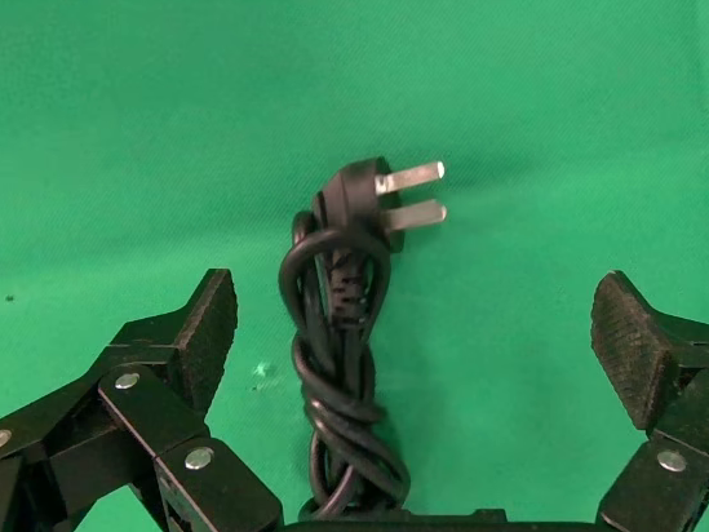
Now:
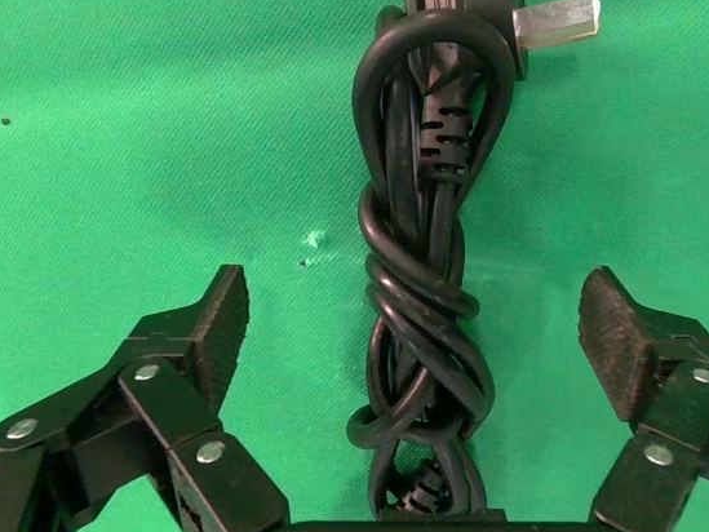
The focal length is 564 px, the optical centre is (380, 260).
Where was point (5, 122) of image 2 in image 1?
[9, 299]
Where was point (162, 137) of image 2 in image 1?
[137, 302]
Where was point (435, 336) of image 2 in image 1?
[355, 442]
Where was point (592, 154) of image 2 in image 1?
[461, 291]
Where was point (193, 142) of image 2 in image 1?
[162, 304]
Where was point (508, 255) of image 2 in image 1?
[410, 368]
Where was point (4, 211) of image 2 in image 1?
[7, 368]
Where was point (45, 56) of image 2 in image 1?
[43, 248]
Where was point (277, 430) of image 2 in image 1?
hidden
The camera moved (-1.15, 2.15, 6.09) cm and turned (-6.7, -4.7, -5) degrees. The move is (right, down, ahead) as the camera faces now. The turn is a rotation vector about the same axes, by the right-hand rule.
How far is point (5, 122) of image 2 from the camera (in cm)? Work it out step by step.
Match in image 1: (9, 299)
Lens distortion: small
Without the rotation = (9, 299) rotated by (6.7, 4.7, 5) degrees = (72, 204)
Shift in y = 204 - 122 = 82 px
Pixels from centre = 204 - 260 = -56 px
Depth = (focal length × move down - pixels from centre × move ahead) / shift = (564 × 2.15 - (-56) × 6.09) / 82 = (1212.6 - (-341.04)) / 82 = 1553.64 / 82 = 18.9 cm
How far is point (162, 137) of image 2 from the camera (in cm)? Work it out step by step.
Match in image 1: (137, 302)
Lens distortion: small
Without the rotation = (137, 302) rotated by (6.7, 4.7, 5) degrees = (190, 217)
Shift in y = 217 - 137 = 80 px
Pixels from centre = 217 - 260 = -43 px
Depth = (focal length × move down - pixels from centre × move ahead) / shift = (564 × 2.15 - (-43) × 6.09) / 80 = (1212.6 - (-261.87)) / 80 = 1474.47 / 80 = 18.4 cm
